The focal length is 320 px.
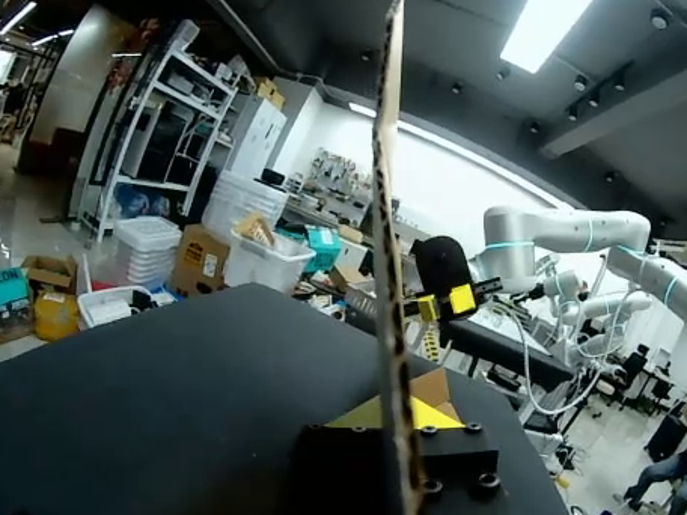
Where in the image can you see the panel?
(395, 306)

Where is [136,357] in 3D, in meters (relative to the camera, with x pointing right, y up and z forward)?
(-0.257, -0.112, 0.313)

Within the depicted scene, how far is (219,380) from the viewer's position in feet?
1.159

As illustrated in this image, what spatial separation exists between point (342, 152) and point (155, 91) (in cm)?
335.2

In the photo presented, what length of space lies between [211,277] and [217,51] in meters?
3.462

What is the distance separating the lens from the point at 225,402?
0.317m

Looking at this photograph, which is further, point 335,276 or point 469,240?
point 469,240

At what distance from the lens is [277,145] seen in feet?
15.190

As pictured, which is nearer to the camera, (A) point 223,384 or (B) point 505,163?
(A) point 223,384

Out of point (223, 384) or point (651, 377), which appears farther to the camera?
point (651, 377)

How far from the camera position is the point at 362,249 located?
3.845 metres

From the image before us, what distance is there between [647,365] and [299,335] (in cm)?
675.9

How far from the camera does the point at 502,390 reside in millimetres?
1878

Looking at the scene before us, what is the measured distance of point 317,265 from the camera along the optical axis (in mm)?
1746

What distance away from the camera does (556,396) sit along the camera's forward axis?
5.034 ft

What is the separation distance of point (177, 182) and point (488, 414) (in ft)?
11.520

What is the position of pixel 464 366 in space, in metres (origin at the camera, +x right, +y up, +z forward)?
(0.545, -0.500, 1.315)

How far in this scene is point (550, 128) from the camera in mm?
3469
